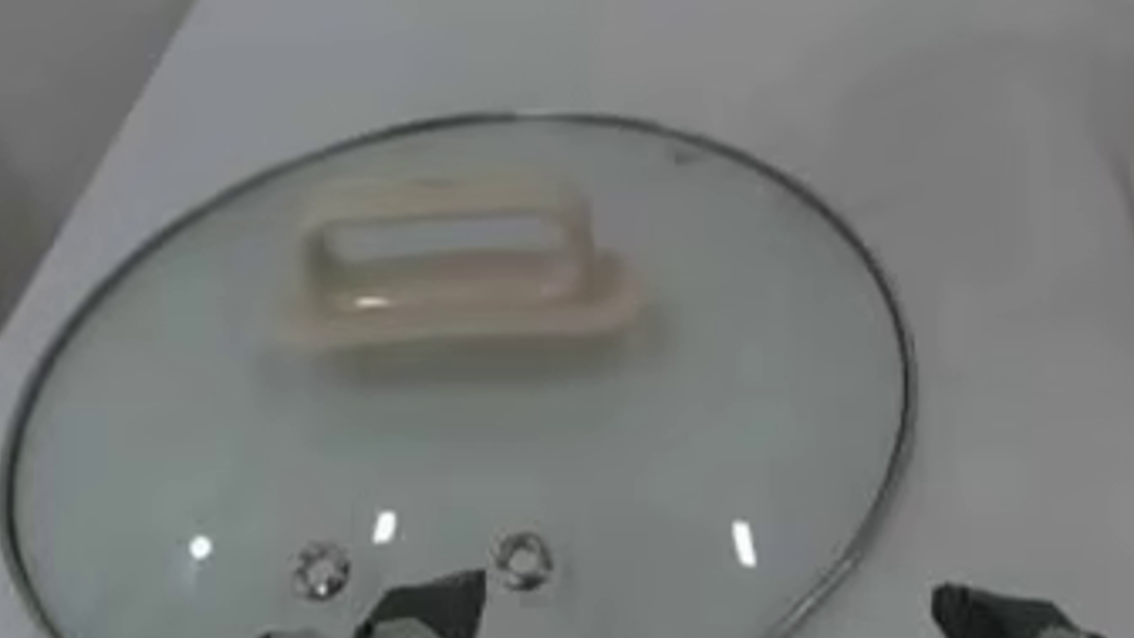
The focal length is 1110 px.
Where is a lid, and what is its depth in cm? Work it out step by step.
Location: (507, 346)
Edges: (4, 482), (910, 359)
Size in the image = √((910 − 4)² + (482 − 359)²) = 914 px
True size ≈ 26.8 cm
Distance = focal length × true size / size in the image = 1110 × 26.8 / 914 = 32.5 cm
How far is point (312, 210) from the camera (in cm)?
31.7
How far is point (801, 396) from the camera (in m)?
0.33
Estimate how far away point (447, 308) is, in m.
0.32
